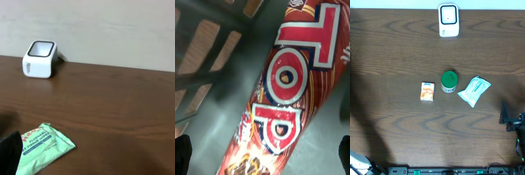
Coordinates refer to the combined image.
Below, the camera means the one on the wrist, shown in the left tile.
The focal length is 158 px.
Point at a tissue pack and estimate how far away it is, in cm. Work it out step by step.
Position in the image: (42, 146)
Edges: (27, 132), (48, 164)
Size in pixels = √((48 - 27)² + (164 - 132)²) = 38 px
True size ≈ 6.3 cm
Distance from the camera = focal length · true size / size in pixels = 158 · 6.3 / 38 = 26.2 cm
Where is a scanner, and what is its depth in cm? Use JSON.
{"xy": [39, 59], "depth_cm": 46.2}
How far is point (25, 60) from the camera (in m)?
0.46
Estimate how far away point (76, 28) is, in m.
0.56
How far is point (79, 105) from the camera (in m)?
0.39
